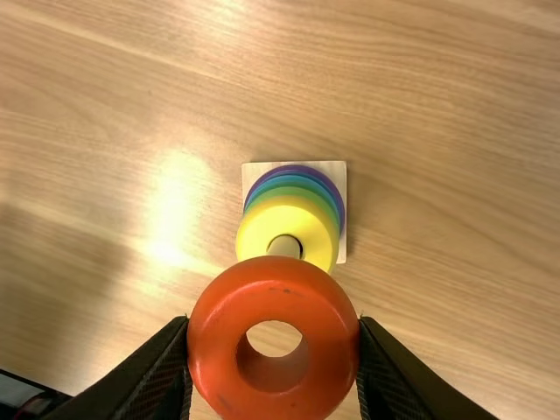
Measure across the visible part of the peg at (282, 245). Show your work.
Physical size: about 1.4 cm
Edges: (269, 244), (301, 247)
Size in the image = sqrt((301 - 269)^2 + (247 - 244)^2) = 32 px
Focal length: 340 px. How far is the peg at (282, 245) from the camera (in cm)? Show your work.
Distance = focal length * physical size / size in the image = 340 * 1.4 / 32 = 14.9 cm
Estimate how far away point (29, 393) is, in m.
0.356
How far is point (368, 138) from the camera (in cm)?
28.0
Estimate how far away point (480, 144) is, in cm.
27.2
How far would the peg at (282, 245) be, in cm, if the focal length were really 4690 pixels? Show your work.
Distance = focal length * physical size / size in the image = 4690 * 1.4 / 32 = 205.2 cm
